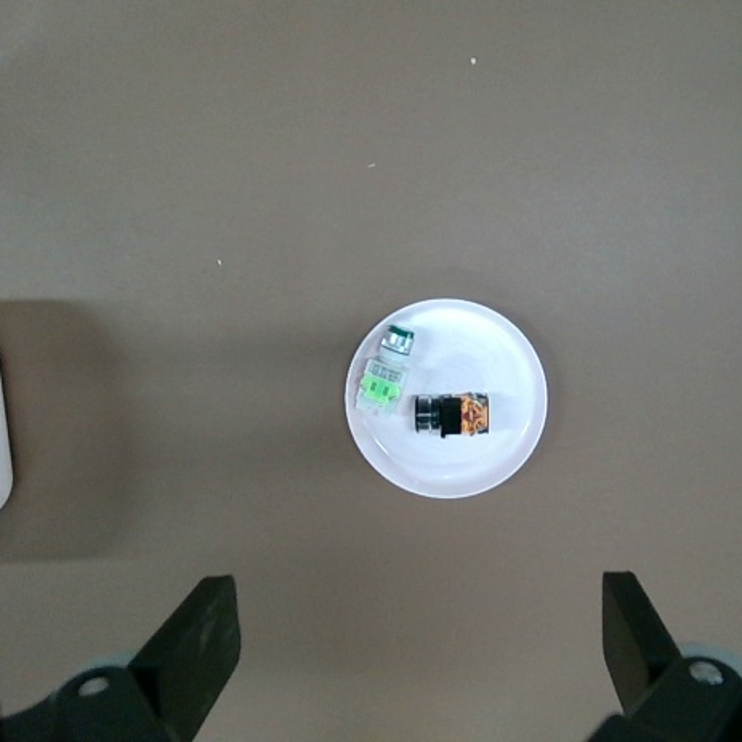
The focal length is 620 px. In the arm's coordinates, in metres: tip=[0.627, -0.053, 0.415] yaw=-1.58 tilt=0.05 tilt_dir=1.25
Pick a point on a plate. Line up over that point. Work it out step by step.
Plate: at (468, 350)
Where the gripper would land: (467, 379)
Offset right in the image ≈ 0.002 m
Offset up in the image ≈ 0.027 m
Image right, in the arm's axes = (cos(yaw), sin(yaw)) = (cos(-1.58), sin(-1.58)) = (-0.009, -1.000)
Image up, in the arm's axes = (-sin(yaw), cos(yaw)) = (1.000, -0.009)
Move = offset right × image right + offset up × image up = 0.002 × (-0.009, -1.000) + 0.027 × (1.000, -0.009) = (0.027, -0.002) m
Goal = tip + move = (0.627, -0.053) + (0.027, -0.002) = (0.654, -0.055) m
Distance to move = √(0.027² + (-0.002)²) = 0.027 m
Lined up before the move (within 0.02 m)? 0.027 ≥ 0.02, so no
